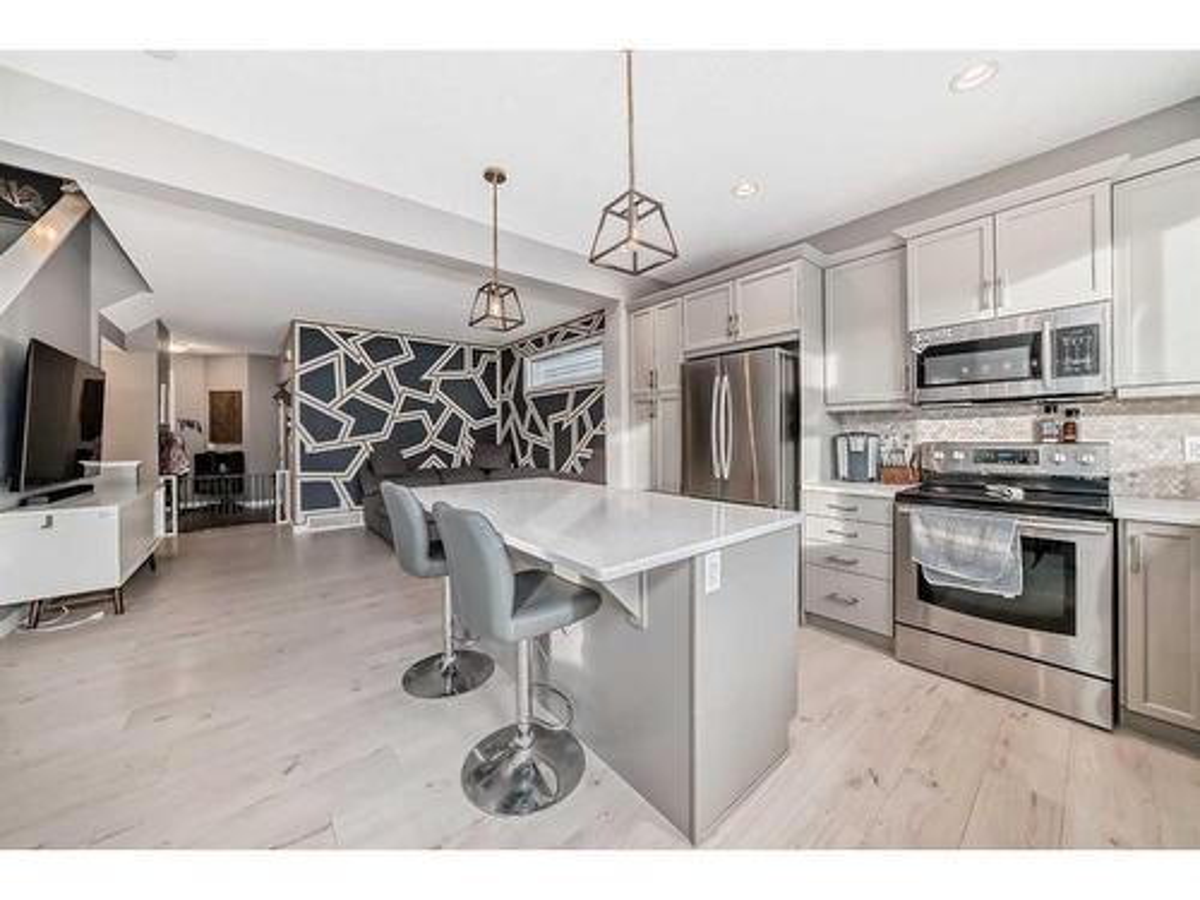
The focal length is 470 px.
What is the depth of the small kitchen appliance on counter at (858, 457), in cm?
296.7
